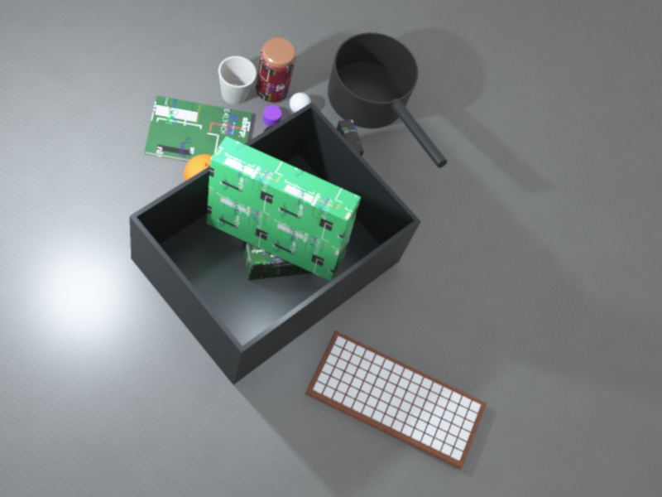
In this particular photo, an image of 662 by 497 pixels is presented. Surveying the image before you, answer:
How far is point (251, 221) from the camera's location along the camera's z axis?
169.2cm

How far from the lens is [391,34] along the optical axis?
2099mm

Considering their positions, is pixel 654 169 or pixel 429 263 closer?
pixel 429 263

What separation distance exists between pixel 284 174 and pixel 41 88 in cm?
59.6

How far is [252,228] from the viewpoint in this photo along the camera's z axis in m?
1.706

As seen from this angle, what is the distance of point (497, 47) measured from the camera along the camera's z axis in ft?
6.996

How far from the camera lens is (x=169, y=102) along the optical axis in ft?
6.295

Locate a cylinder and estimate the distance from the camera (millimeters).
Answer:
(271,115), 1929 millimeters

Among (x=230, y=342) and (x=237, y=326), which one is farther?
(x=237, y=326)

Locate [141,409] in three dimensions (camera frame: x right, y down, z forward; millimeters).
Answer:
(-322, 273, 1663)

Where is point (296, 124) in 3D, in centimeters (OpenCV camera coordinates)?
(-6.3, -22.7, 179.9)

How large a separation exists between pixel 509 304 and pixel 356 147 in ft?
1.370

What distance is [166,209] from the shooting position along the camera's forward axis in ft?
5.558

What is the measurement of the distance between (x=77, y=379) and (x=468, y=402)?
684 mm

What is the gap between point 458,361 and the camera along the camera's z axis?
1.798m

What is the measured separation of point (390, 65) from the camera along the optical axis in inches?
80.23

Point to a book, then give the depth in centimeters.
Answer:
[193,128], 190.2 centimeters

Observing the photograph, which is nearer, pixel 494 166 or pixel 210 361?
pixel 210 361

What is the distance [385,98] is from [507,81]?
28.2cm
